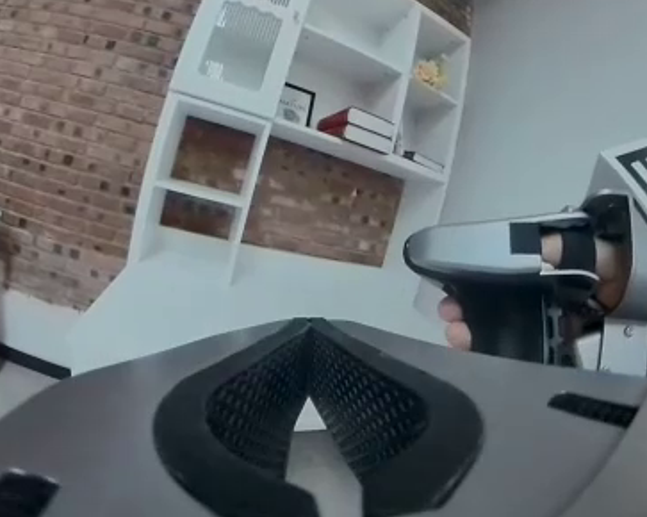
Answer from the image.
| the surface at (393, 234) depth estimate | 1250 millimeters |
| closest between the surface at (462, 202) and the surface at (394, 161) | the surface at (394, 161) |
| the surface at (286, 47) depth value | 586 millimeters |
